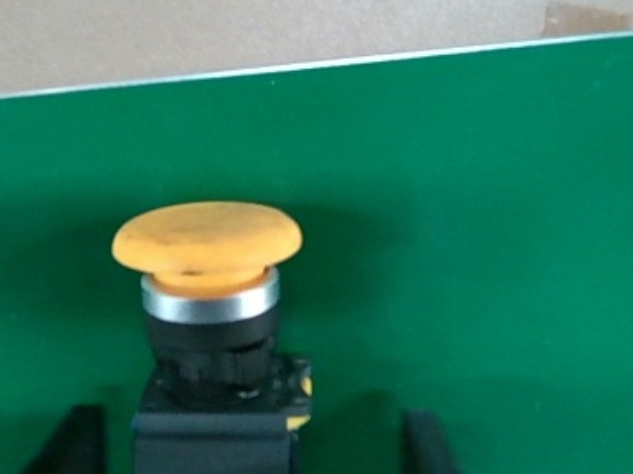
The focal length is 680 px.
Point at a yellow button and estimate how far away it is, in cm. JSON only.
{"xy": [214, 249], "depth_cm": 13.6}
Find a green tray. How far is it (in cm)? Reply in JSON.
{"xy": [586, 249], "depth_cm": 16.2}
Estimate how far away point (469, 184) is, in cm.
16.0
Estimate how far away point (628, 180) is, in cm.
16.0
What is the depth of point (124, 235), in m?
0.142
